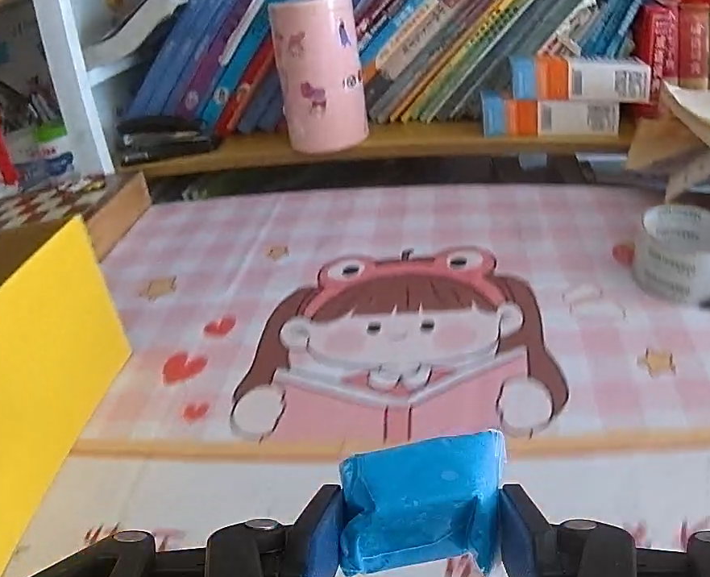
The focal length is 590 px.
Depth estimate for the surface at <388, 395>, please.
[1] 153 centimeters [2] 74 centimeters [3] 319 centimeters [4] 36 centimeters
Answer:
[4] 36 centimeters
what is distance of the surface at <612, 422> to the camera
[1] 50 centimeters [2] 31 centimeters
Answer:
[2] 31 centimeters
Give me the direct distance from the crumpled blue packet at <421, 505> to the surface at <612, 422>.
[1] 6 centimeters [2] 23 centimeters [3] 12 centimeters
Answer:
[2] 23 centimeters
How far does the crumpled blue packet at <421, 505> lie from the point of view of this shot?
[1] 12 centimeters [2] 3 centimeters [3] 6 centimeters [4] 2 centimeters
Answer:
[1] 12 centimeters
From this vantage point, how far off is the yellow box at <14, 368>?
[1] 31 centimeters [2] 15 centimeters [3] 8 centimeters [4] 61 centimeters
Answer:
[1] 31 centimeters
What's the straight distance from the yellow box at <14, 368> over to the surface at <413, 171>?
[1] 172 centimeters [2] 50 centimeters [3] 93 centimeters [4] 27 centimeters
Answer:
[2] 50 centimeters
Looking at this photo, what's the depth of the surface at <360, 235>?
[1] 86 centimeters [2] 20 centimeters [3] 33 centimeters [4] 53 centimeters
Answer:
[4] 53 centimeters
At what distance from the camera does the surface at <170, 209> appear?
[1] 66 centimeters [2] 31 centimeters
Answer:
[1] 66 centimeters
